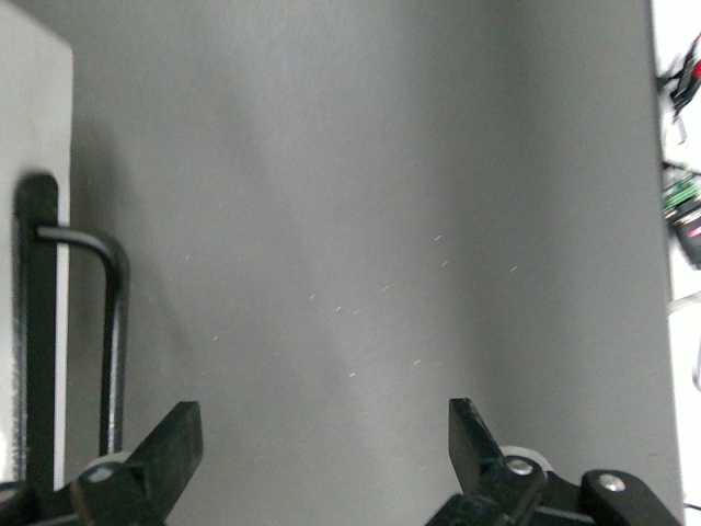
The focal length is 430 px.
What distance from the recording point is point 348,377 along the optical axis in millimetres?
364

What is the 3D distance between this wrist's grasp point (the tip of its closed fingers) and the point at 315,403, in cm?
20.8

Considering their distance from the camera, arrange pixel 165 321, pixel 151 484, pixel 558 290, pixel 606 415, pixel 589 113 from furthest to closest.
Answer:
pixel 606 415 > pixel 558 290 > pixel 589 113 > pixel 165 321 > pixel 151 484

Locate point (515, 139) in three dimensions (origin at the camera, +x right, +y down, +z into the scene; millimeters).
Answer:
(130, -103, 341)

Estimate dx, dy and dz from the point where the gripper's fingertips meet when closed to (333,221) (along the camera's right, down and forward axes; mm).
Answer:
(-5, -98, 167)

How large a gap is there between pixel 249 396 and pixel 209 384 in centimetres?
3.3

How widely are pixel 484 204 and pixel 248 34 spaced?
0.717 ft

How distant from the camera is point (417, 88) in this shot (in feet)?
1.046

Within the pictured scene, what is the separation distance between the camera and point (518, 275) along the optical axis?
36.9 cm

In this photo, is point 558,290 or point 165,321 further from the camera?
point 558,290

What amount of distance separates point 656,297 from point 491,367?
0.175 m

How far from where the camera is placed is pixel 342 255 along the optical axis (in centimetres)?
33.8

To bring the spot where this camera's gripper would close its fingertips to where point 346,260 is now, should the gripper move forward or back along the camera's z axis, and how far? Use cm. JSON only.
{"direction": "forward", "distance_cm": 17.6}

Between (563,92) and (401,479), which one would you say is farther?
(401,479)

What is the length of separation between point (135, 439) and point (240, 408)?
3.42 inches

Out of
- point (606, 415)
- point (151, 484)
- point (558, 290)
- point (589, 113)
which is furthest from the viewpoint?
point (606, 415)

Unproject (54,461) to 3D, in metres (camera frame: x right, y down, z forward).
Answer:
(-0.145, 0.094, 0.204)

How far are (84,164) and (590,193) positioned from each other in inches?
15.61

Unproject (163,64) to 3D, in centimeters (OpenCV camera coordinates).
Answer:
(-12.9, -13.8, 28.5)

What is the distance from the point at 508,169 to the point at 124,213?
0.297 meters

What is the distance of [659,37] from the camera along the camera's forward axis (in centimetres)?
34.2

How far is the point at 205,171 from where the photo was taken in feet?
1.002

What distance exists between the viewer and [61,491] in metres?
0.107

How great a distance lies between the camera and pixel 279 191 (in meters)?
0.318

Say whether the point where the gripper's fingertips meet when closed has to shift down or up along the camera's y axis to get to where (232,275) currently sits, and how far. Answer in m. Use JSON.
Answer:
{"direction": "up", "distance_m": 0.056}

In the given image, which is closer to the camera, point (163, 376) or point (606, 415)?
point (163, 376)

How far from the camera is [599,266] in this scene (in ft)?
1.251
